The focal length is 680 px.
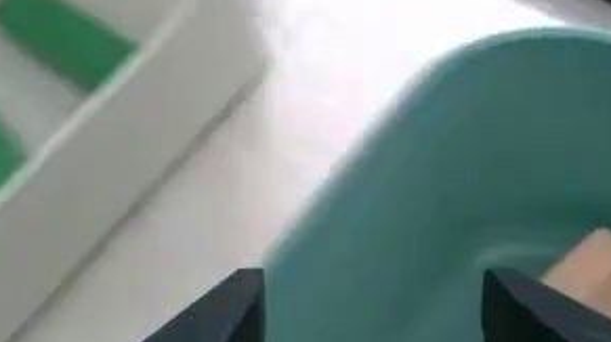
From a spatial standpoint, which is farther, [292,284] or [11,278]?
[11,278]

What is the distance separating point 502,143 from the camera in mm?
163

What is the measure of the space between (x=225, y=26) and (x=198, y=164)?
5.0 centimetres

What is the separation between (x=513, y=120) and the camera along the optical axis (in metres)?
0.157

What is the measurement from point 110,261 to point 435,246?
111 mm

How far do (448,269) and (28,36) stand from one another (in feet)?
0.596

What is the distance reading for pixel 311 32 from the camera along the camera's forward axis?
0.259m

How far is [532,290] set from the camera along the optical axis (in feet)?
0.314

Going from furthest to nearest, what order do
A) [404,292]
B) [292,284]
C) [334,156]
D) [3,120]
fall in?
[3,120] → [334,156] → [404,292] → [292,284]

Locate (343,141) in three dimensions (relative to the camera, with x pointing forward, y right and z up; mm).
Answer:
(235, 13, 10)

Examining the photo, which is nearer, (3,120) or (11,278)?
(11,278)

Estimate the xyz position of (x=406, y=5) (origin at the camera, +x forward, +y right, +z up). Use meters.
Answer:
(0.257, 0.038, 0.062)

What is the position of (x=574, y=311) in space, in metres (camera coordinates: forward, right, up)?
(0.088, 0.035, -0.018)

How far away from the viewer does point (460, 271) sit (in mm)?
196

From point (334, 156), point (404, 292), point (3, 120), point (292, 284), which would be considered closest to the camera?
point (292, 284)

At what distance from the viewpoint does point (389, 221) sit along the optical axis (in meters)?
0.157

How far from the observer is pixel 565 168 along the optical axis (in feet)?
0.554

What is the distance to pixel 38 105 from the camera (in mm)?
268

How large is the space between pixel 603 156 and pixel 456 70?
49 mm

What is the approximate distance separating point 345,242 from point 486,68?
0.155 ft

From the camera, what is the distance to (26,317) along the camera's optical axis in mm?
216

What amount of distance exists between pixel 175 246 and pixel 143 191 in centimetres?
2.1

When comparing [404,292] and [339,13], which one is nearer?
[404,292]
